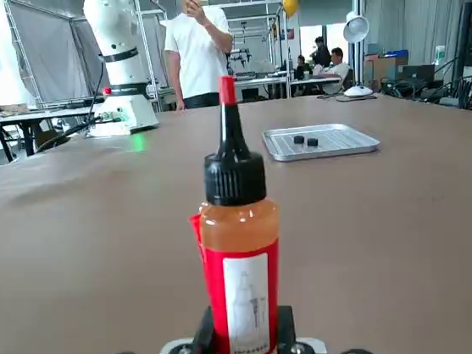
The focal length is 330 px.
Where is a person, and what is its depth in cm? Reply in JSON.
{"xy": [198, 51], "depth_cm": 226.8}
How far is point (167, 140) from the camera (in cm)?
88.6
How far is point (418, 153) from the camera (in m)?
0.545
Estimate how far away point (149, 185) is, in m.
0.508
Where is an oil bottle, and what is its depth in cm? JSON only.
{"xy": [239, 271], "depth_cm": 11.6}
